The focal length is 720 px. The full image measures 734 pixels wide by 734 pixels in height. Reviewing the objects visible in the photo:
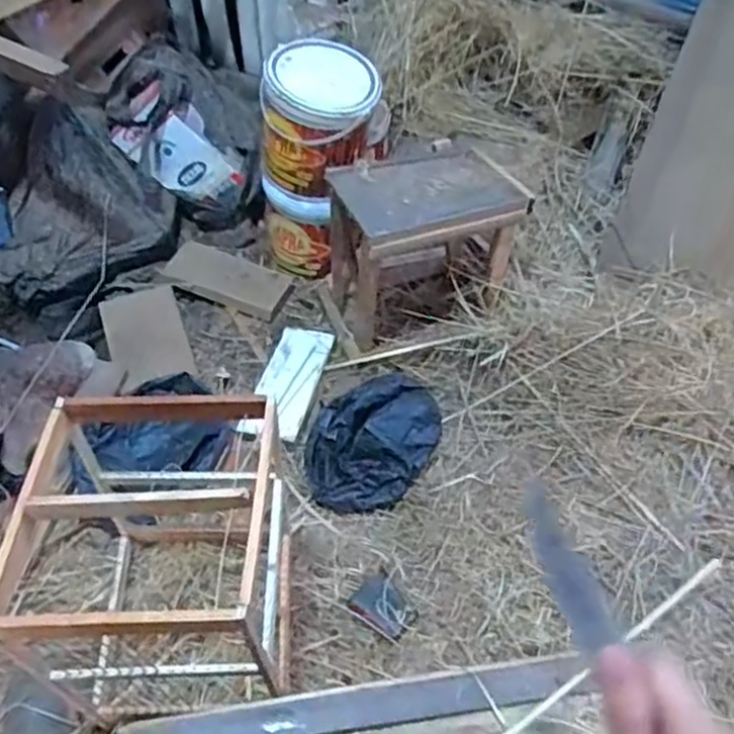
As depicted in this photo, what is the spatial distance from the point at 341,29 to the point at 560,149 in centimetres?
53.7

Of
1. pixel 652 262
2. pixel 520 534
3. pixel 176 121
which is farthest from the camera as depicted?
pixel 176 121

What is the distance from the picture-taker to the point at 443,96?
61.85 inches

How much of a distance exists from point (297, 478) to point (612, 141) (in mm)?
972

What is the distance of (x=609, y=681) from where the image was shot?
1.071 ft

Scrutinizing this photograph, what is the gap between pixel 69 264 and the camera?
1243 millimetres

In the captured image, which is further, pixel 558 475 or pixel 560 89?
pixel 560 89

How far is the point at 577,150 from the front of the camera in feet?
4.853

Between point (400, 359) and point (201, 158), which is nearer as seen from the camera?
point (400, 359)

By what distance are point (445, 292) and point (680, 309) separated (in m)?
0.392

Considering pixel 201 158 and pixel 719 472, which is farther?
pixel 201 158

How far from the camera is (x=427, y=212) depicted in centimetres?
104.4

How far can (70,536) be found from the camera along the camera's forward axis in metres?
0.989

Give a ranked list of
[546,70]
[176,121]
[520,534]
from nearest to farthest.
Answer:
[520,534], [176,121], [546,70]

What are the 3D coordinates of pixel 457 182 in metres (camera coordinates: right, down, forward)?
(0.140, -0.286, 1.115)

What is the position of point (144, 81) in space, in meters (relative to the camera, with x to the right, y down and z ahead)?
(-0.422, -0.540, 1.358)

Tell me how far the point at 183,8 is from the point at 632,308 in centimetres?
122.2

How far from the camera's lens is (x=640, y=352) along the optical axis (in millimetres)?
1084

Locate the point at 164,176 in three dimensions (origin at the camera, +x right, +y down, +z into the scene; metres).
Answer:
(-0.378, -0.355, 1.338)

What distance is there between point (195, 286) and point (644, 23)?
113.4 centimetres

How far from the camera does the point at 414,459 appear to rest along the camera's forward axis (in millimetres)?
1040

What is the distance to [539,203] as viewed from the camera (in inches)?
53.40

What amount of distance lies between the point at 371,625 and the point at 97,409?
0.447 m
